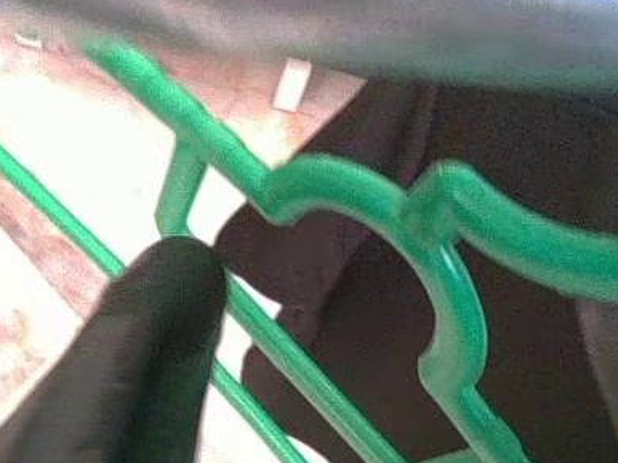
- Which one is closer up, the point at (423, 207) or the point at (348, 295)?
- the point at (423, 207)
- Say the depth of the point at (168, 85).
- The camera is 12.4 centimetres from the point at (168, 85).
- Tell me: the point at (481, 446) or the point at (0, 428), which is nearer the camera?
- That's the point at (0, 428).
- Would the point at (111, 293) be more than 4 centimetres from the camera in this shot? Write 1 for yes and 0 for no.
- 1
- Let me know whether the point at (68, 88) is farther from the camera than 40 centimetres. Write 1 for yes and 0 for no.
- 1
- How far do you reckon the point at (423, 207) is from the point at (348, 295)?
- 29.1 centimetres or so.
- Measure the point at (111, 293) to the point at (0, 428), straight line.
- It's about 2.3 centimetres.
